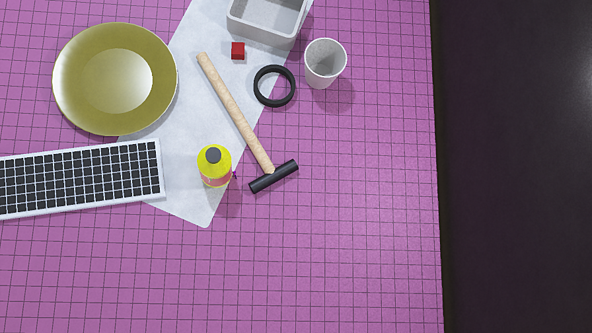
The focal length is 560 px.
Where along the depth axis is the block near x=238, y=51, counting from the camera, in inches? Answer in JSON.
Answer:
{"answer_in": 49.0}
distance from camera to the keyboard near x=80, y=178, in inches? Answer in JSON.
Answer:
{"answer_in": 45.5}
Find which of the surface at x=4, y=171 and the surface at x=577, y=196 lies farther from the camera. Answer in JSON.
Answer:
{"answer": "surface at x=4, y=171"}
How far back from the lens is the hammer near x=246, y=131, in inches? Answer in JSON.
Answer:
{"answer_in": 47.5}
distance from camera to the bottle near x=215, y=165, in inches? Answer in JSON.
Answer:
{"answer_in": 42.3}
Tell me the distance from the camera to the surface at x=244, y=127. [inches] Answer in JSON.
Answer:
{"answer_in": 47.5}
